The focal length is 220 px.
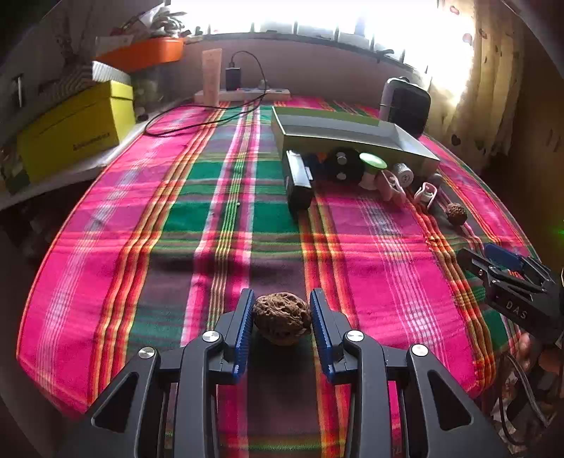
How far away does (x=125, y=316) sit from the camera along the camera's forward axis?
0.11 metres

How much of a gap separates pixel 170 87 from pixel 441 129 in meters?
1.03

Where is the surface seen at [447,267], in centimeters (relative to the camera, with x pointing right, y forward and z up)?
(15.1, 15.6, -2.5)

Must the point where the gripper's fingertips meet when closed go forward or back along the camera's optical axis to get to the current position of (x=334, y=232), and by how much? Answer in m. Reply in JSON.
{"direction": "forward", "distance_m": 0.042}

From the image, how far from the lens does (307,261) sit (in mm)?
150

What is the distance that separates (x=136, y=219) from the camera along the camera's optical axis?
0.539 feet

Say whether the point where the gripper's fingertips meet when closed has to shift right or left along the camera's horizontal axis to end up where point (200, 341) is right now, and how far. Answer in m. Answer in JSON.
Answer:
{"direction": "left", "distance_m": 0.030}

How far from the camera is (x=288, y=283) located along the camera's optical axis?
0.14 metres

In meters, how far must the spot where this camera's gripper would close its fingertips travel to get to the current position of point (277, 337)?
0.04

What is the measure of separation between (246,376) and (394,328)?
0.309ft

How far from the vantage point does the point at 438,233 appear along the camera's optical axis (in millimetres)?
187

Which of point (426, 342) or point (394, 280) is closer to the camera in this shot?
point (426, 342)

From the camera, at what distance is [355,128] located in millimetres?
343

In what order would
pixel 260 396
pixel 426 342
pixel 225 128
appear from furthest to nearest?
pixel 225 128, pixel 426 342, pixel 260 396

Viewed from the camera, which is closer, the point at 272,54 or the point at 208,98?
the point at 208,98

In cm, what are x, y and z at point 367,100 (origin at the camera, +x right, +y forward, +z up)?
(30.9, 62.7, 50.3)

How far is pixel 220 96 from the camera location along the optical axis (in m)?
0.46

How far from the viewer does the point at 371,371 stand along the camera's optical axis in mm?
54

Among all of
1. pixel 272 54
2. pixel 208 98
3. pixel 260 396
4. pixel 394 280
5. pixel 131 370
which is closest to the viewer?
pixel 131 370

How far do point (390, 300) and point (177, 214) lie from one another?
0.18 m

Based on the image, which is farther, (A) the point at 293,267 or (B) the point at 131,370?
(A) the point at 293,267

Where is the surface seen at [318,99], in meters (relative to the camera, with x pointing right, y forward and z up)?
(0.112, 0.560, 0.428)

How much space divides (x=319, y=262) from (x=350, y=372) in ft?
0.31

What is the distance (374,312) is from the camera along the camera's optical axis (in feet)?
0.41

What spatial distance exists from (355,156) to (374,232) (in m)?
0.09

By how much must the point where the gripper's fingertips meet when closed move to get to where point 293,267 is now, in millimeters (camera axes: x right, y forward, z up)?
(8, 16, 16)

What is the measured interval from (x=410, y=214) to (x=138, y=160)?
344mm
